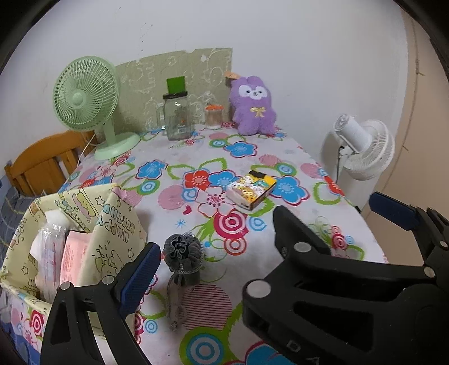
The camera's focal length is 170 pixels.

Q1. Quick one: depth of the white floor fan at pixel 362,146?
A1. About 503 mm.

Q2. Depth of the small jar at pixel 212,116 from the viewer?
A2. About 501 mm.

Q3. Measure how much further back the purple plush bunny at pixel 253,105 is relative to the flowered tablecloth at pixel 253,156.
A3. About 67 mm.

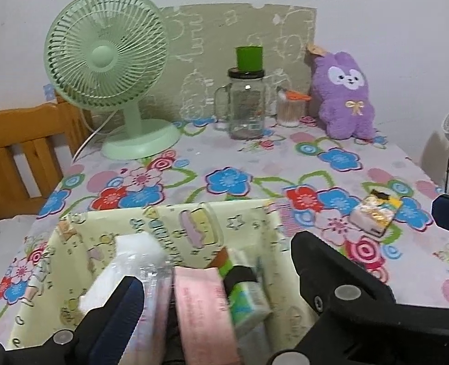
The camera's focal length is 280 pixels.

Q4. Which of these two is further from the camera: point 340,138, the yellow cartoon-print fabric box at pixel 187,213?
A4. Point 340,138.

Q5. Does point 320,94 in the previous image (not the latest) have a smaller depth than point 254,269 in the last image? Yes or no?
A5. No.

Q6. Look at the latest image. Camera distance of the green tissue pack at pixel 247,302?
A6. About 199 mm.

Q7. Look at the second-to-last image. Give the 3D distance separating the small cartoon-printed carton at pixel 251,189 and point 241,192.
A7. About 16 mm.

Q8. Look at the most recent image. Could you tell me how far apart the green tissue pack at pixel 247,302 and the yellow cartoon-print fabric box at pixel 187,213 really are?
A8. About 89 mm.

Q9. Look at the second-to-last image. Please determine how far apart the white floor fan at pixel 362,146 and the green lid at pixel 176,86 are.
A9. About 686 mm.

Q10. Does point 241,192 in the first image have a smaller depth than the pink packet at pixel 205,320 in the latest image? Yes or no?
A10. No.

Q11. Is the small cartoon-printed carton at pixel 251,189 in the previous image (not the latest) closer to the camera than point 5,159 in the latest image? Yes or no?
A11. Yes.

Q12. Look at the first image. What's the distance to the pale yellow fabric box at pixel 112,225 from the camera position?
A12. About 138 mm.

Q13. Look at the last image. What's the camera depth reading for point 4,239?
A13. About 476 mm.

